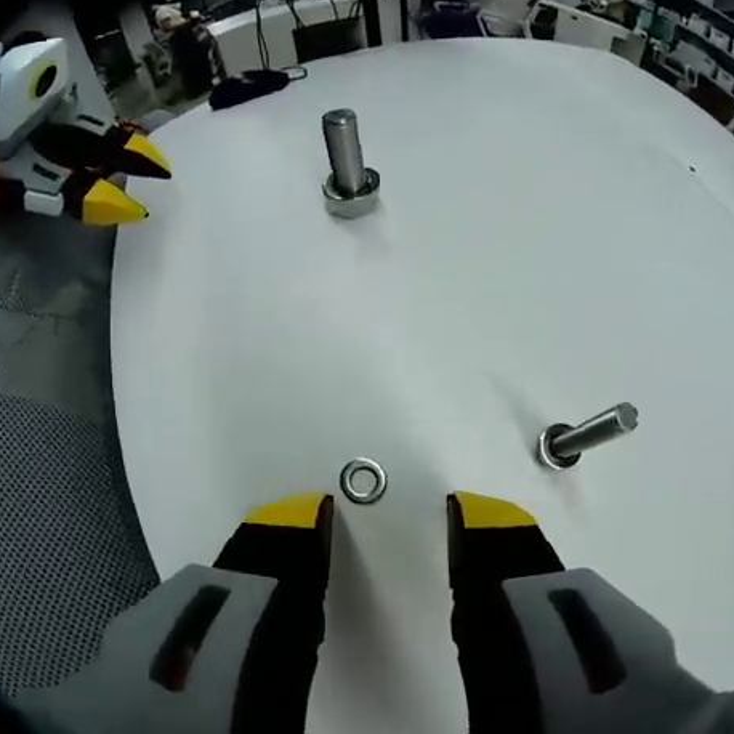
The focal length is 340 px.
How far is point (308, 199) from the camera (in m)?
0.219
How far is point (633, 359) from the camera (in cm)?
14.6
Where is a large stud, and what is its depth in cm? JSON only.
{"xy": [348, 162], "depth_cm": 17.0}
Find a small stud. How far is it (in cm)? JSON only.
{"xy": [587, 436], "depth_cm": 9.6}
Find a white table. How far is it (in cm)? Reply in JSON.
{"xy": [515, 236], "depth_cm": 18.8}
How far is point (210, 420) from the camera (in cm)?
15.5
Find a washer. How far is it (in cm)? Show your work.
Position in the image: (362, 481)
Endpoints: (340, 480), (387, 480)
Span in pixels = 387 - 340 = 47 px
Real span ~ 2.0 cm
Distance from the camera = focal length * real span / span in pixels = 340 * 2.0 / 47 = 14.5 cm
